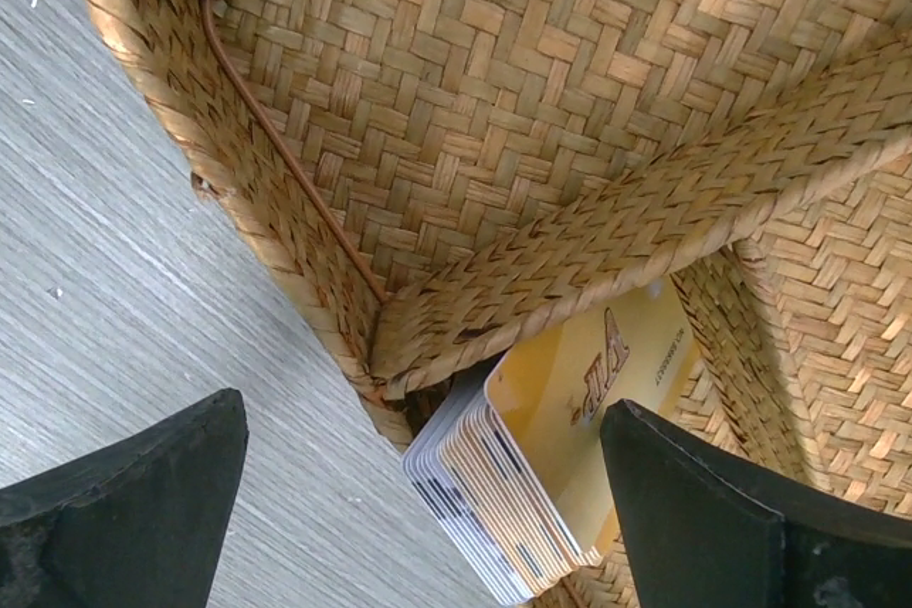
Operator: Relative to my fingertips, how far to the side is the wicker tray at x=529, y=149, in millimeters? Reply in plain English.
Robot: The sideways correction needed to align the end effector with the wicker tray at x=529, y=149 is 30 millimeters to the right.
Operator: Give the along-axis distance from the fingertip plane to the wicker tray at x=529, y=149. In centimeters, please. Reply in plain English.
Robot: Only counting the approach direction, the wicker tray at x=529, y=149 is forward of the fingertip plane by 6.8 centimeters.
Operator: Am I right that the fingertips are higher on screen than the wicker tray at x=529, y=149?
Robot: No.
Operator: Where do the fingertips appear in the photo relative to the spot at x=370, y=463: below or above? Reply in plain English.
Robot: The fingertips appear above the spot at x=370, y=463 in the photo.
